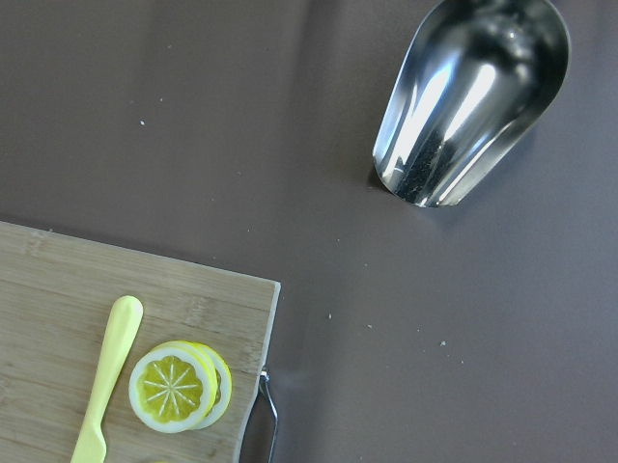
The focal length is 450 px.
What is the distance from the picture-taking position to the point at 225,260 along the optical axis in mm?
330

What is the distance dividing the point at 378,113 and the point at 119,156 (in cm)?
20.0

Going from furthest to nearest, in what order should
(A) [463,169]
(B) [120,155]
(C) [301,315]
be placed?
(B) [120,155], (C) [301,315], (A) [463,169]

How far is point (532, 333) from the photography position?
11.89 inches

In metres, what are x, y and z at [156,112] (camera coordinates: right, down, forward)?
(-0.118, -0.091, 0.345)

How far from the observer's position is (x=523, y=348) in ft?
0.990

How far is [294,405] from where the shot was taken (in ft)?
1.038

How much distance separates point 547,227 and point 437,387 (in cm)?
13.3

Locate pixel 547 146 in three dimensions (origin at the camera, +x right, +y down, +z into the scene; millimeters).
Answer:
(164, -58, 309)

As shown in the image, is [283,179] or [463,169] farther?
[283,179]

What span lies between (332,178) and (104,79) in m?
0.198

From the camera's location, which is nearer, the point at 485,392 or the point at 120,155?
the point at 485,392

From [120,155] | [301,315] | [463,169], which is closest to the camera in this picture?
[463,169]

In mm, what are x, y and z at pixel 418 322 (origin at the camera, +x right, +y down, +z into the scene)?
(75, 65, 311)

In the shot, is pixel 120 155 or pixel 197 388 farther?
pixel 120 155

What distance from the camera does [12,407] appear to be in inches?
12.80

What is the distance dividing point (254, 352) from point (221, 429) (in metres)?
0.058

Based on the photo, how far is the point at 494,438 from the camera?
300 mm

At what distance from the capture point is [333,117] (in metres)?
0.328

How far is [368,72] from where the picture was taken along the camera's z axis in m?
0.328

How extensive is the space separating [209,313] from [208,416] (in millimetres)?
68

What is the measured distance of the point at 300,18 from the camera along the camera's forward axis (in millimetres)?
337

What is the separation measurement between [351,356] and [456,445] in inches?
3.59
